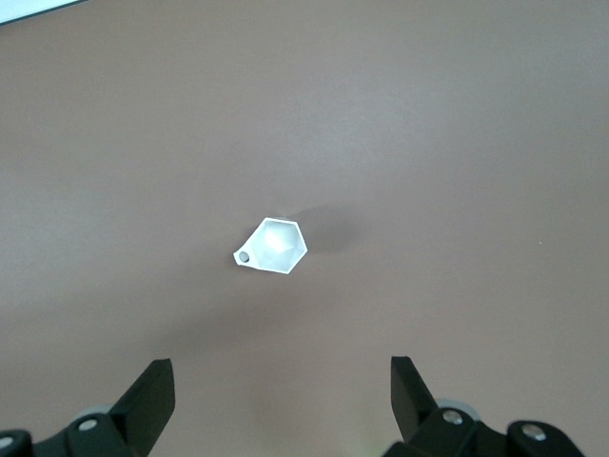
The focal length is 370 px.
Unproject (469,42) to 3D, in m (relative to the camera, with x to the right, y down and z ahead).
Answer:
(0.261, -0.301, 0.585)

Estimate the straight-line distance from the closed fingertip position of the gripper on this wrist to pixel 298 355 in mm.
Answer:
521

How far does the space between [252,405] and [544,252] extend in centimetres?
58.4

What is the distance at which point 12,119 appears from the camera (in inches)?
23.82

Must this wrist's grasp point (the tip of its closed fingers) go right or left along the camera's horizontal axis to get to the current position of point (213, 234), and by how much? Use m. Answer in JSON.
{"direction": "left", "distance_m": 0.149}

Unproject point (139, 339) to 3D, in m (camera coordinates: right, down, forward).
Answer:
(-0.300, 0.196, 0.655)

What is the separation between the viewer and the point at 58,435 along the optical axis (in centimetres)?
10.2

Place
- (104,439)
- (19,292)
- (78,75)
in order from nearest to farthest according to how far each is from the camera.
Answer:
(104,439) < (78,75) < (19,292)

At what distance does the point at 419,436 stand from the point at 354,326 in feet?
1.843

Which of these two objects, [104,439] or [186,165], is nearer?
[104,439]

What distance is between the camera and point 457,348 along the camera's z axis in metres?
0.655

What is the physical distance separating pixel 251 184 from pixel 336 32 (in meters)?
0.278

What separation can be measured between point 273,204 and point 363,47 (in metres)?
0.291

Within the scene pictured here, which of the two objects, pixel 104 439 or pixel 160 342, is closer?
pixel 104 439

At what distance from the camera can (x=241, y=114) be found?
0.602 m

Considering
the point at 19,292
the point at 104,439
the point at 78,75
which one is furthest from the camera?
the point at 19,292

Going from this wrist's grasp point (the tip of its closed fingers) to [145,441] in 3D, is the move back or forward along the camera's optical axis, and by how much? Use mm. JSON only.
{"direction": "back", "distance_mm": 42}

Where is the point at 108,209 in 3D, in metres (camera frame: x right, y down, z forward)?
(-0.338, -0.034, 0.625)

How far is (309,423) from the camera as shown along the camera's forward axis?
675mm

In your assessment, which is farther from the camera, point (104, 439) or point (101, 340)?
point (101, 340)

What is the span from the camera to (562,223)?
623 mm

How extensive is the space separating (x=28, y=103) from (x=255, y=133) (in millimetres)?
379

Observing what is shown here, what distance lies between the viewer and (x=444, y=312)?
2.119 ft

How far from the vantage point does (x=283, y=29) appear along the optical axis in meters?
0.584

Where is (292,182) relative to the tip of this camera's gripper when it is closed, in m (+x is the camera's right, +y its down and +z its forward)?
(-0.013, -0.139, 0.453)

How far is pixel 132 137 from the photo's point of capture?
608 millimetres

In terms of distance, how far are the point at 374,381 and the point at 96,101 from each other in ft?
2.221
